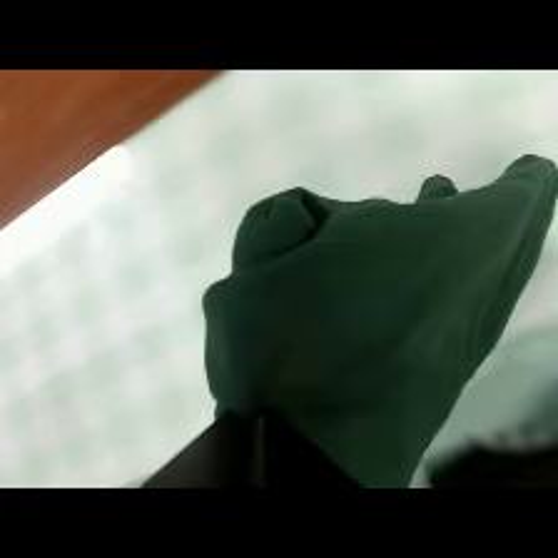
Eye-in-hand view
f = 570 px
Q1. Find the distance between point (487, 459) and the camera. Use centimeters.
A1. roughly 47.8 cm

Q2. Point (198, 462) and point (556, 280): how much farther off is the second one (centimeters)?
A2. roughly 31.2 cm

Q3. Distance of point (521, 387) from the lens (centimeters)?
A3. roughly 46.9 cm

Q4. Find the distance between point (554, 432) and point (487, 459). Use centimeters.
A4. roughly 5.6 cm

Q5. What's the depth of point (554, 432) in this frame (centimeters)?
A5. roughly 45.6 cm

